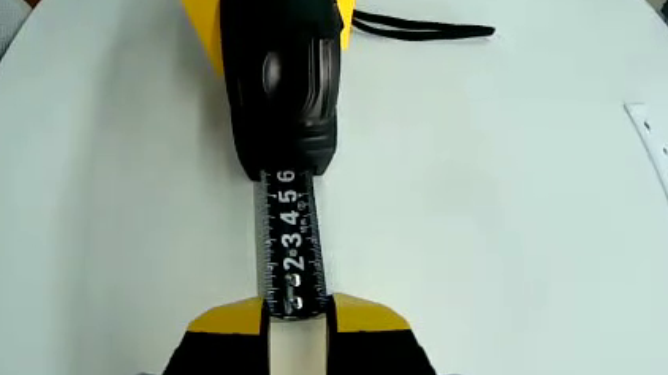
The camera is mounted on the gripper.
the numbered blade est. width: 2.3 centimeters
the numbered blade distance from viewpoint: 11.6 centimeters
